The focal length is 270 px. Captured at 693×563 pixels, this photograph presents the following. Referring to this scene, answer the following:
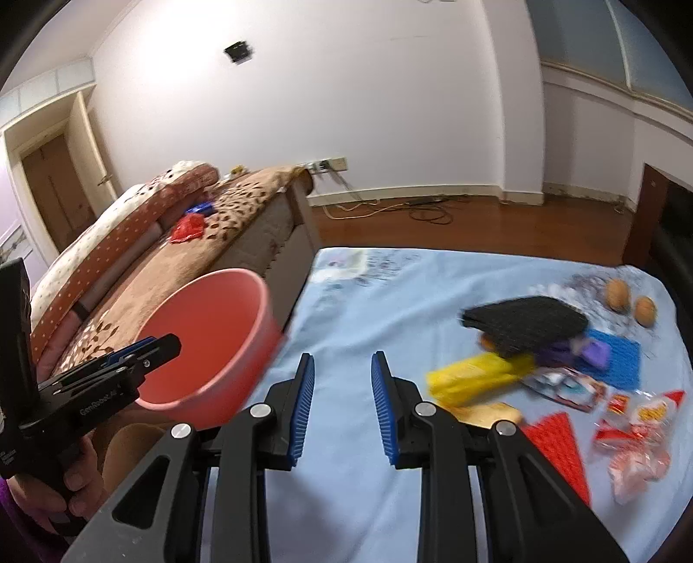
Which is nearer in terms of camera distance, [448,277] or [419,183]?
[448,277]

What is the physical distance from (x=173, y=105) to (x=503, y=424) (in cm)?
241.6

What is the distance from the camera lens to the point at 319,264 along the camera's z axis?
1.194ft

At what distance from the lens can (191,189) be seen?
689 mm

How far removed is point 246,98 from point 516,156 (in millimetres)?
1726

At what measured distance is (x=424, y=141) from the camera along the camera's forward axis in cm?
135.7

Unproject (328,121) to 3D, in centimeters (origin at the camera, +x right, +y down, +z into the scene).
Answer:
(-9.8, -105.9, 139.2)

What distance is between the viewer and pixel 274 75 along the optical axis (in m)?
1.20

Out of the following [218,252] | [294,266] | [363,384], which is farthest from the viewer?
[294,266]

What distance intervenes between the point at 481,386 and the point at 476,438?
0.13m

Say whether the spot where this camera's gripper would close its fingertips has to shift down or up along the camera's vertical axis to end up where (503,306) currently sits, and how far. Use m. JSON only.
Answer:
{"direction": "up", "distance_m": 0.026}

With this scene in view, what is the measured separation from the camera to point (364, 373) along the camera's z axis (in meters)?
0.23

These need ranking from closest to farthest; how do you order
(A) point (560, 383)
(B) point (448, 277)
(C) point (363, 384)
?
(A) point (560, 383)
(C) point (363, 384)
(B) point (448, 277)

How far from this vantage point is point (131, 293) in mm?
427

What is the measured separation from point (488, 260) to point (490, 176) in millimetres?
1494

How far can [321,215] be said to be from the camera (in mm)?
1695

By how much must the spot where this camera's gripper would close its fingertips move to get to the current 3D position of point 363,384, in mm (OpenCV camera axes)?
(16, 43, 96)

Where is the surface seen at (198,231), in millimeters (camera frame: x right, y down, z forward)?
(-347, -149, 554)

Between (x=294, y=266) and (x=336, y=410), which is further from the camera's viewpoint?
(x=294, y=266)

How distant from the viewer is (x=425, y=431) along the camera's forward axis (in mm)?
69

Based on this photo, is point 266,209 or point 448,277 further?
point 266,209

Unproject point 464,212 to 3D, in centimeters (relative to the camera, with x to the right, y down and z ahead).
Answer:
(69.0, -46.7, 137.0)

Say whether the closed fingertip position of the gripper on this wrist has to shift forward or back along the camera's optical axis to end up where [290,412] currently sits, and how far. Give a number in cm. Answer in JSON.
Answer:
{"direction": "back", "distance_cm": 5.2}

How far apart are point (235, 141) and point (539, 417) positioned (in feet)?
6.79

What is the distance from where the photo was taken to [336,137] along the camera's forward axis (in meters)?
1.46

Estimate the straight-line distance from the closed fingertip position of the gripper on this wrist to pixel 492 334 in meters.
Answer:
0.11

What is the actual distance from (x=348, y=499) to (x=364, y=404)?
8.3 cm
